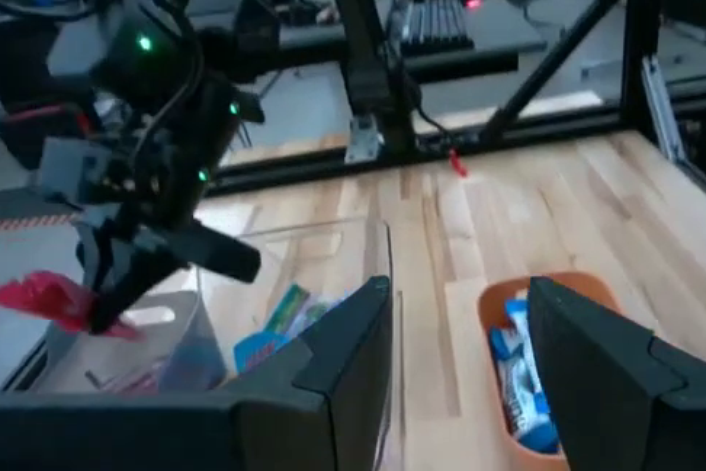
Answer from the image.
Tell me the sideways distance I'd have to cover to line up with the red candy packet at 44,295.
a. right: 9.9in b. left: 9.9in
b
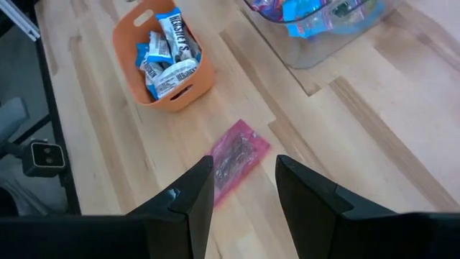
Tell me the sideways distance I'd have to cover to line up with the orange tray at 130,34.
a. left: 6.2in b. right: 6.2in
a
